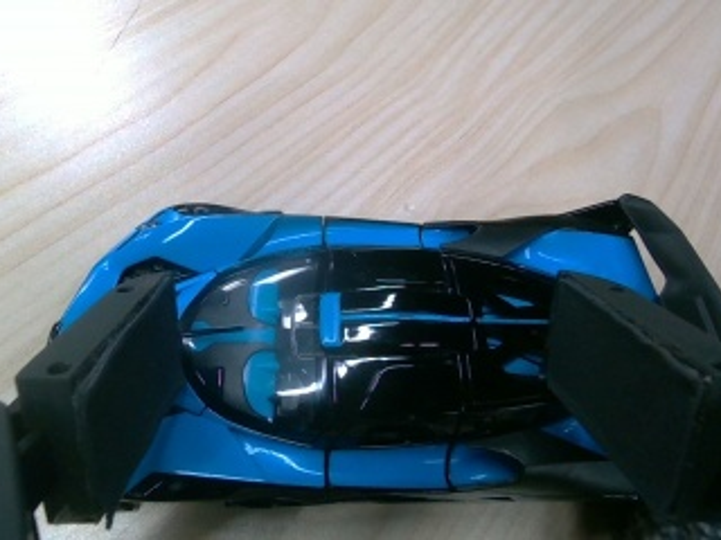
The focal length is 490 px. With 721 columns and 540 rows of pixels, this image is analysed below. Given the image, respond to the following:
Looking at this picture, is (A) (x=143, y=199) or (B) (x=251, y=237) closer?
(B) (x=251, y=237)

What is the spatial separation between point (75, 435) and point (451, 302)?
0.072m

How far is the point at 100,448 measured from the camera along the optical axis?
0.060 meters

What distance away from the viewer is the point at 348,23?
195mm

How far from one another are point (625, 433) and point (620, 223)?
0.065m

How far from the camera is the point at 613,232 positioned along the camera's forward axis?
0.120 metres

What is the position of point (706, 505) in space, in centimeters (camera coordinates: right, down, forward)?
(4.2, 2.9, 6.4)

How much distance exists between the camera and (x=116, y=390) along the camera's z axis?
0.065m

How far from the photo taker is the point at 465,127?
0.581 ft

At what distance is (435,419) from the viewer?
97 millimetres

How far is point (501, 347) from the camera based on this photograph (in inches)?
3.76

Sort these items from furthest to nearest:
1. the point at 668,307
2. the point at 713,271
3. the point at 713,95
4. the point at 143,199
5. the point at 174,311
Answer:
the point at 713,95, the point at 713,271, the point at 143,199, the point at 668,307, the point at 174,311

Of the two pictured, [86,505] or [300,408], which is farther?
[300,408]

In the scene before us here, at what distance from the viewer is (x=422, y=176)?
163mm

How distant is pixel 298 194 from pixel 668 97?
6.10 inches

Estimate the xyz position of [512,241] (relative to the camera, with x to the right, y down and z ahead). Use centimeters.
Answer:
(3.6, -0.7, 12.0)

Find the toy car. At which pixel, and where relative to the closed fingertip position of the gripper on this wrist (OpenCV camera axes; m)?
(345,361), offset (-0.002, 0.010, -0.019)

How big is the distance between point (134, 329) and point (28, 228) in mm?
90
